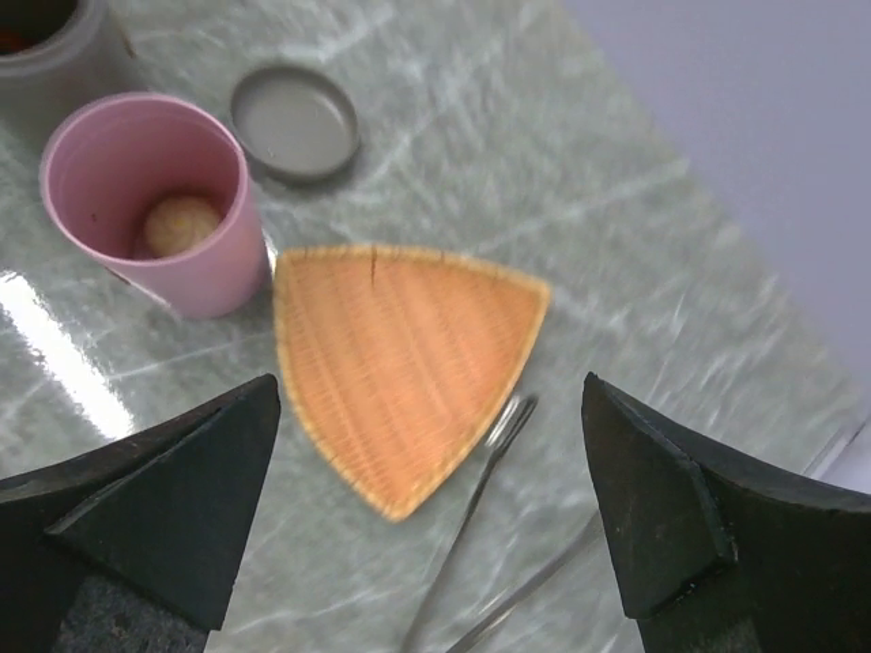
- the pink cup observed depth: 35 cm
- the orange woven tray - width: 19 cm
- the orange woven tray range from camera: 47 cm
